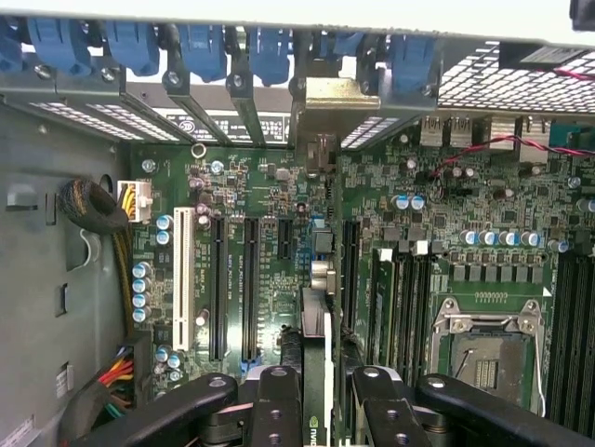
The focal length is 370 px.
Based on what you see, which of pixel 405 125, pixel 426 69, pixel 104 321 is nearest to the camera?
pixel 426 69

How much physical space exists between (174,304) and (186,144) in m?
0.10

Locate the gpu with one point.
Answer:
[316, 340]

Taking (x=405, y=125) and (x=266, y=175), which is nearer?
(x=405, y=125)

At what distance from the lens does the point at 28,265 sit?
146 millimetres

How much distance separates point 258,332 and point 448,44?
18.7 centimetres

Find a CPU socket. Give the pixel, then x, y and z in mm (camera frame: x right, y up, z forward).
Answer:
(488, 349), at (126, -80, 239)

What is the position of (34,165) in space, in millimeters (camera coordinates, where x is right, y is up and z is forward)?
(-107, 25, 147)

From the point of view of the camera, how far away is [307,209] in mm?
229

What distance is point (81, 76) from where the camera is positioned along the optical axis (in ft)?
0.37

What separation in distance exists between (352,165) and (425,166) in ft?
0.15

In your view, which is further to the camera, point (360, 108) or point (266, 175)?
point (266, 175)

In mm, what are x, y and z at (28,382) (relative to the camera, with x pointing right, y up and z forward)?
(-110, -63, 148)

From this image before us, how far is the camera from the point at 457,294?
0.24 metres

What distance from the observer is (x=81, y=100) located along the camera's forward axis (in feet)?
0.40

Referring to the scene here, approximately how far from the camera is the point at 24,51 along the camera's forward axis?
0.365 ft

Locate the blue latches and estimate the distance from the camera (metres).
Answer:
(270,47), 0.103 metres

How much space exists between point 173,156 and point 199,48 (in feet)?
0.43

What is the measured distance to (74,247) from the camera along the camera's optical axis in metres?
0.18

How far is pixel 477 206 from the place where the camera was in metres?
0.23
